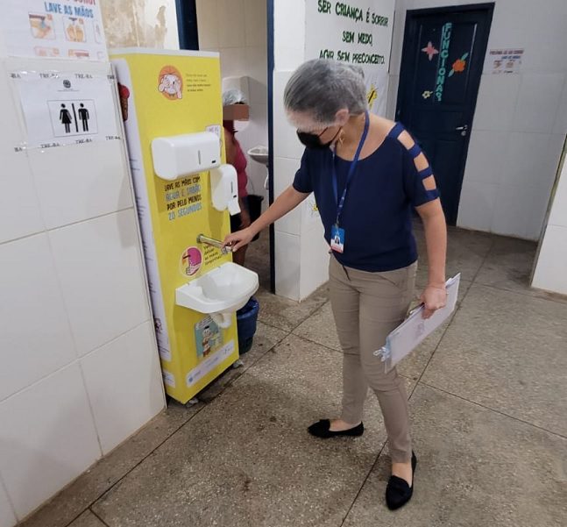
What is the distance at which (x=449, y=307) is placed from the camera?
1.40m

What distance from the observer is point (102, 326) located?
1.49 meters

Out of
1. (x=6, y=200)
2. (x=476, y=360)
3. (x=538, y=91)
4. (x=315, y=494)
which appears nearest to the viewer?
(x=6, y=200)

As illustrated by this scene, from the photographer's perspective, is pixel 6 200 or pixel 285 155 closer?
pixel 6 200

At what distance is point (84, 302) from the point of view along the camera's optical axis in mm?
1409

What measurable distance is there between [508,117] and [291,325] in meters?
2.79

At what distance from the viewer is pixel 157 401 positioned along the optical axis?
6.02 ft

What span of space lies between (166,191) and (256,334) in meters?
1.21

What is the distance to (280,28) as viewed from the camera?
224 centimetres

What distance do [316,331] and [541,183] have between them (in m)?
2.63

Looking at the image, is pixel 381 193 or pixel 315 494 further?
pixel 315 494

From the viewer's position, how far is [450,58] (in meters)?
3.83

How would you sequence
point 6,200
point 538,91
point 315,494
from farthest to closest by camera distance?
point 538,91 > point 315,494 > point 6,200

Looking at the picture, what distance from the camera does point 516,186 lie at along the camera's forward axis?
3.78 meters

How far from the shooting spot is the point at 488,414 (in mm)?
1867

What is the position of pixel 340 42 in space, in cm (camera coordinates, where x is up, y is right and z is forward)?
(132, 34, 246)

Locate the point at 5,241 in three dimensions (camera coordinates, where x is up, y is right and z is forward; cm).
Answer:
(6, -78, 115)

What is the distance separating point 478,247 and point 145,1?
3.22 m

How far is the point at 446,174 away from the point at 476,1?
58.9 inches

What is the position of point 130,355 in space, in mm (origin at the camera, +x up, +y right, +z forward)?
(-365, -609, 1632)

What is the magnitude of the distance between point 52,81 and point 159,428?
1387 millimetres

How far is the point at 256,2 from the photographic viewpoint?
356cm

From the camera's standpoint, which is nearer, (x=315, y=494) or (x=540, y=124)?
(x=315, y=494)
